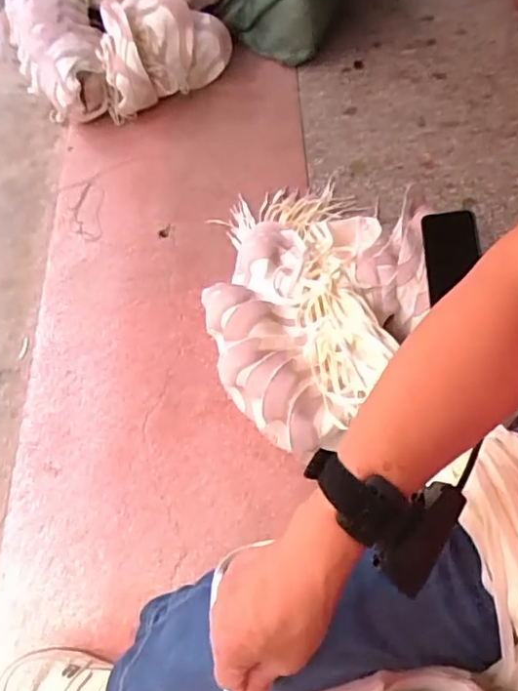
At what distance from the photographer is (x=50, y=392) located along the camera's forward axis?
989 mm

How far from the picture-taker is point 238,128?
1219mm

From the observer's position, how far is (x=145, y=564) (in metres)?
0.837

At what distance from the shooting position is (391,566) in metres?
0.340

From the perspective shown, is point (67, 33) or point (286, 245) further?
point (67, 33)

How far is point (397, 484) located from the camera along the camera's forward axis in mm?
312

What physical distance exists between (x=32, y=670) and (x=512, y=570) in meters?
0.622

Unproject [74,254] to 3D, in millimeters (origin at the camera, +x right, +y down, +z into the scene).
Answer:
(-354, -176, 1128)

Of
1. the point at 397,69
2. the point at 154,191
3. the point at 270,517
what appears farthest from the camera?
the point at 397,69

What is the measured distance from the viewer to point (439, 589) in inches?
15.34

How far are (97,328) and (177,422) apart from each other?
24.1cm

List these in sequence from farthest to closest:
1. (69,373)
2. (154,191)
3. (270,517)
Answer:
(154,191)
(69,373)
(270,517)

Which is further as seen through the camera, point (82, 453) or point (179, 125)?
point (179, 125)

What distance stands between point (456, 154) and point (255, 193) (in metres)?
0.410

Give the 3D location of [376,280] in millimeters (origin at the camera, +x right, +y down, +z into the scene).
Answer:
(173, -96, 838)

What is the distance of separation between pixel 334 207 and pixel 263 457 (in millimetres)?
498

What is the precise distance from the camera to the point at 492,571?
37.8 centimetres

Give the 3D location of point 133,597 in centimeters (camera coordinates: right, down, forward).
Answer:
(-17.5, 35.3, 82.0)

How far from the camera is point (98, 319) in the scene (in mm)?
1051

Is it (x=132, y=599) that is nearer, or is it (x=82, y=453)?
(x=132, y=599)

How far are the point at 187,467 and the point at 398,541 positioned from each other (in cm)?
59.8

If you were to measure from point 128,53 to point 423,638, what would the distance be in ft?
3.733

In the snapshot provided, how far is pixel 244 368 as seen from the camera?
79.0 centimetres
